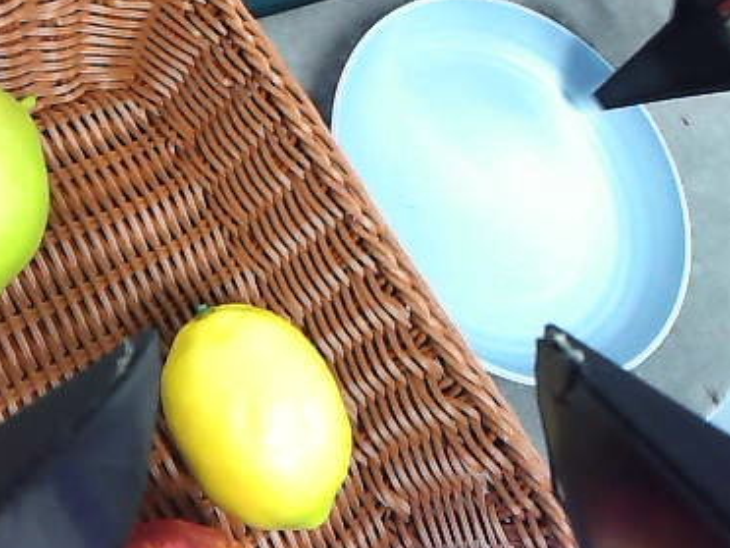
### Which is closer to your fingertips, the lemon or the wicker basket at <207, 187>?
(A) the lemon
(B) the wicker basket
A

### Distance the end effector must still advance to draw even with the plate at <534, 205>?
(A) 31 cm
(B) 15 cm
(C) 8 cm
A

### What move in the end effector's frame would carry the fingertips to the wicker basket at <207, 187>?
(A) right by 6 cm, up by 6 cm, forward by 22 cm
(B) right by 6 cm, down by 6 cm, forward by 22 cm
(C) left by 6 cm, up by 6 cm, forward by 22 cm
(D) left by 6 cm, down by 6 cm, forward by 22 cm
D

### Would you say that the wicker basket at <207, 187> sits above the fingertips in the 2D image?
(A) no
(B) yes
B

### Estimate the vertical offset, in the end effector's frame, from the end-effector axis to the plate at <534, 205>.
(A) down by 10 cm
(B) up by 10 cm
A

